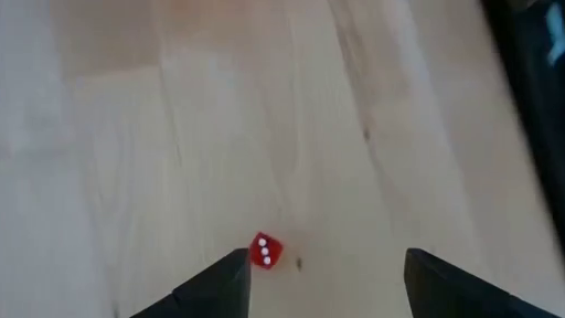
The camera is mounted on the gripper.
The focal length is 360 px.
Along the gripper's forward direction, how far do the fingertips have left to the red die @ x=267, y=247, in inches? Around 3.0 in.
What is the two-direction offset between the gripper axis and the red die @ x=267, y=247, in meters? Left by 0.023 m; down by 0.034 m.
